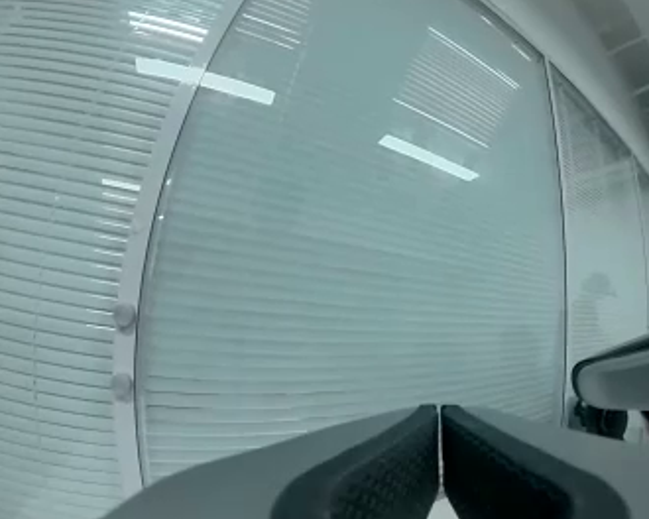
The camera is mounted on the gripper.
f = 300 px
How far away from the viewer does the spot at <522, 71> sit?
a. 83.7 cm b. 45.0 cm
a
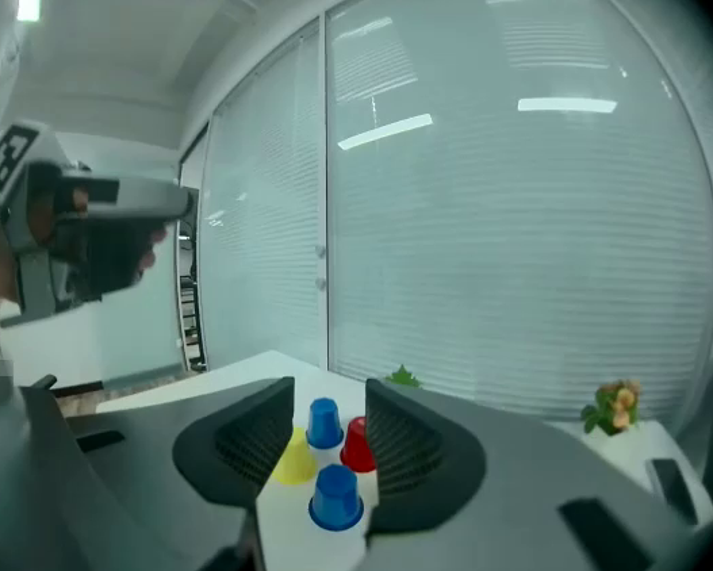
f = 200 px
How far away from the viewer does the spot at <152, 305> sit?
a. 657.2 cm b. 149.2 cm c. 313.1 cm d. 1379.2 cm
b
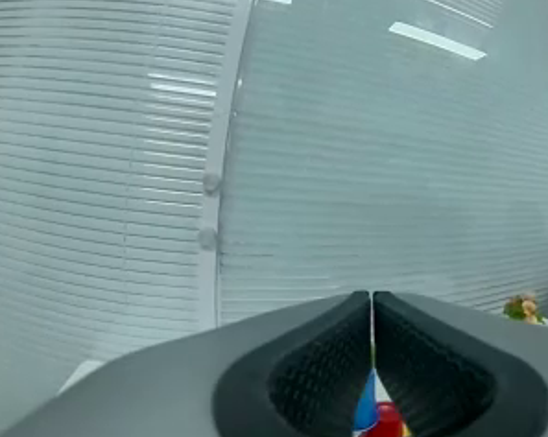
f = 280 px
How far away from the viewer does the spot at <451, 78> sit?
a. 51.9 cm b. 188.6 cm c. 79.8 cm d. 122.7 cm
a
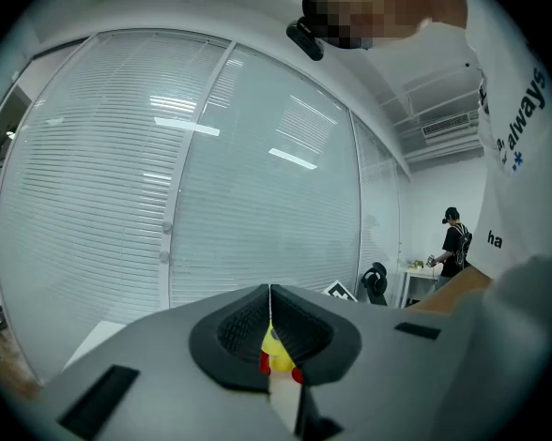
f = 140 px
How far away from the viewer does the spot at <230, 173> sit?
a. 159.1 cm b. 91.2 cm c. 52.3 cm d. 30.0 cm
c
